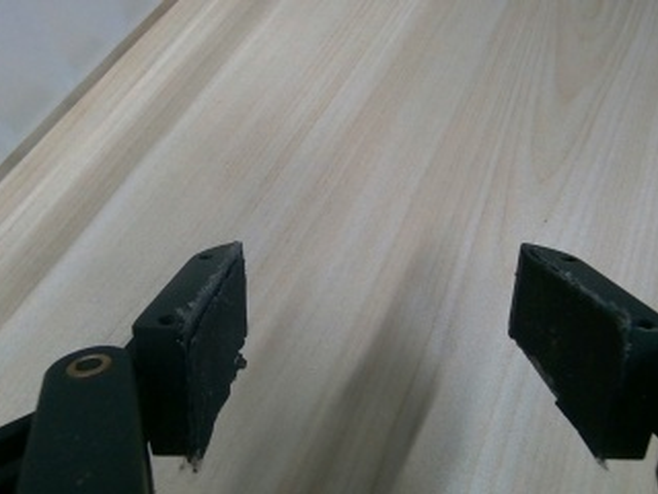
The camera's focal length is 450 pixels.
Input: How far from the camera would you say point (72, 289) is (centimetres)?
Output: 12.6 centimetres
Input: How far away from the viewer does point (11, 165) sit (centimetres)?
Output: 13.6 centimetres
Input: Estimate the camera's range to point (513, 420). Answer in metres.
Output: 0.125 metres
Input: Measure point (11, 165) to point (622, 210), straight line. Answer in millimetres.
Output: 202 millimetres
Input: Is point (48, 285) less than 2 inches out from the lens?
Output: no
